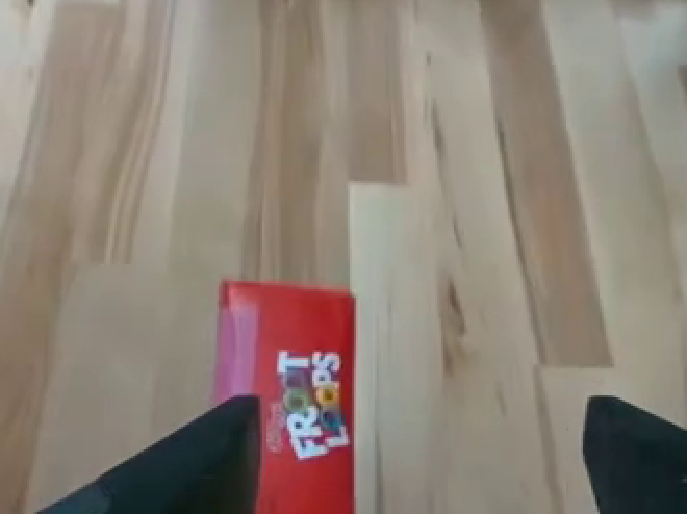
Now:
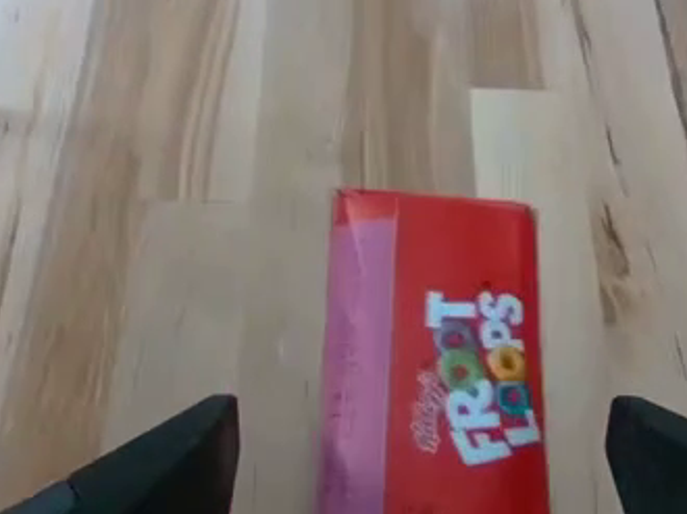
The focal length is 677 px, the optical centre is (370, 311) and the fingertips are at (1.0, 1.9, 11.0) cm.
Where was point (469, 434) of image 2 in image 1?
[301, 440]
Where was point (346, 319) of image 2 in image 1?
[226, 369]
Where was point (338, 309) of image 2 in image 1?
[221, 362]
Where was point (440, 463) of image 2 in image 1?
[282, 458]
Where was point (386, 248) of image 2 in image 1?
[252, 324]
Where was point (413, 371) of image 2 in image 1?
[267, 401]
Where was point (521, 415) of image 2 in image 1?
[336, 428]
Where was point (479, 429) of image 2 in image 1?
[308, 437]
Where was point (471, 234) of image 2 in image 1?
[311, 313]
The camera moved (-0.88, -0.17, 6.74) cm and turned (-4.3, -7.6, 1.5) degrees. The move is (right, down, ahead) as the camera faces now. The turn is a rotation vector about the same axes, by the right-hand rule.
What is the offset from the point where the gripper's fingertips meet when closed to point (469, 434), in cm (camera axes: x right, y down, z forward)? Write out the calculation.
Same point in image 1: (301, 440)
Lens distortion: small
Corrected for the turn = (301, 440) rotated by (4.3, 7.6, -1.5) degrees = (394, 388)
Parallax in x = 394 − 469 = -75 px
Pixels from centre = 394 − 370 = 24 px
Depth = (focal length × move right − pixels from centre × move ahead) ÷ parallax = (677 × (-0.88) − 24 × 6.74) ÷ (-75) = (-595.76 − 161.76) ÷ (-75) = -757.52 ÷ (-75) = 10.1 cm
Right of the camera = (x − centre x) × depth ÷ focal length = (469 − 370) × 10.1 ÷ 677 = 1.5 cm
Down from the camera = (y − centre y) × depth ÷ focal length = (434 − 311) × 10.1 ÷ 677 = 1.8 cm
Offset = (right, down, depth) − fingertips = (1.5, 1.8, 10.1) − (1.0, 1.9, 11.0) = (0.5, -0.1, -0.9) cm
Would the fingertips close on that exact spot? yes
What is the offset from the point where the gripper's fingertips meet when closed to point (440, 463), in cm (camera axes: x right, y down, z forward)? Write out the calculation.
Same point in image 1: (282, 458)
Lens distortion: small
Corrected for the turn = (282, 458) rotated by (4.3, 7.6, -1.5) degrees = (376, 406)
Parallax in x = 376 − 440 = -64 px
Pixels from centre = 376 − 370 = 6 px
Depth = (focal length × move right − pixels from centre × move ahead) ÷ parallax = (677 × (-0.88) − 6 × 6.74) ÷ (-64) = (-595.76 − 40.44) ÷ (-64) = -636.2 ÷ (-64) = 9.9 cm
Right of the camera = (x − centre x) × depth ÷ focal length = (440 − 370) × 9.9 ÷ 677 = 1.0 cm
Down from the camera = (y − centre y) × depth ÷ focal length = (463 − 311) × 9.9 ÷ 677 = 2.2 cm
Offset = (right, down, depth) − fingertips = (1.0, 2.2, 9.9) − (1.0, 1.9, 11.0) = (0.0, 0.3, -1.1) cm
Would the fingertips close on that exact spot? yes
